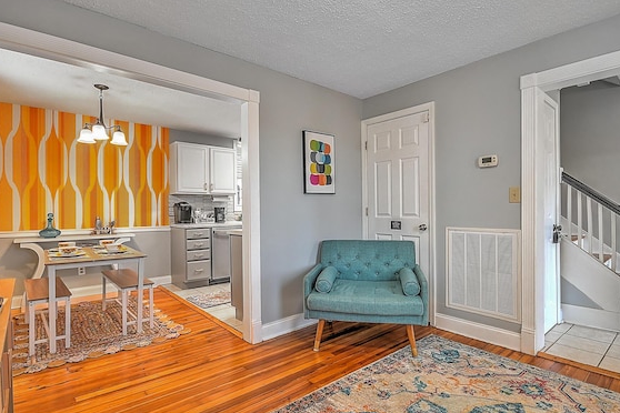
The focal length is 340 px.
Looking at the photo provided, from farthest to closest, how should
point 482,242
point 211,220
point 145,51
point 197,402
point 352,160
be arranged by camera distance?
point 211,220 > point 352,160 > point 482,242 > point 145,51 > point 197,402

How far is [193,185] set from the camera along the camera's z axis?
17.7 feet

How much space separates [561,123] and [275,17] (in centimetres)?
401

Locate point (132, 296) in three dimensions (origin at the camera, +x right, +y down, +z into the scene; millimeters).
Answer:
(-2290, 1177, 4532)

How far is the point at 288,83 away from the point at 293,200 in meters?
1.10

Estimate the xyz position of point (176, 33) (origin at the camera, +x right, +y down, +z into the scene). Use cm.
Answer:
(-96, -124, 251)

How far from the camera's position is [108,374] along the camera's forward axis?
2441mm

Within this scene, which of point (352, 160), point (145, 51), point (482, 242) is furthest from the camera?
point (352, 160)

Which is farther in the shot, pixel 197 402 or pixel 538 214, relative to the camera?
pixel 538 214

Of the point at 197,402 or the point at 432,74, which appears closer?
the point at 197,402

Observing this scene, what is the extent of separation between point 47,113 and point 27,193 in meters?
1.04

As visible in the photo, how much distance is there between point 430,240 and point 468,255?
38 cm

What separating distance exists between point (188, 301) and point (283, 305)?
1696mm

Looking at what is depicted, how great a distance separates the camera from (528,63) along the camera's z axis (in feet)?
8.56

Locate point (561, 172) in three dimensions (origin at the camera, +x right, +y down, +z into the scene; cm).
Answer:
(252, -34, 335)

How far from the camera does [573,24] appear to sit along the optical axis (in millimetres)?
2323

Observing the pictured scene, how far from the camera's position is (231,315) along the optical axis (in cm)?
371

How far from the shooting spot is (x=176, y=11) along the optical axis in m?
2.23

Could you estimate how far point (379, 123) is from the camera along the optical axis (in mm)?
3724

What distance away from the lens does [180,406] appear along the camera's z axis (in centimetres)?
202

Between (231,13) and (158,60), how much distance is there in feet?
2.13

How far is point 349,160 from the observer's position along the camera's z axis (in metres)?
3.79
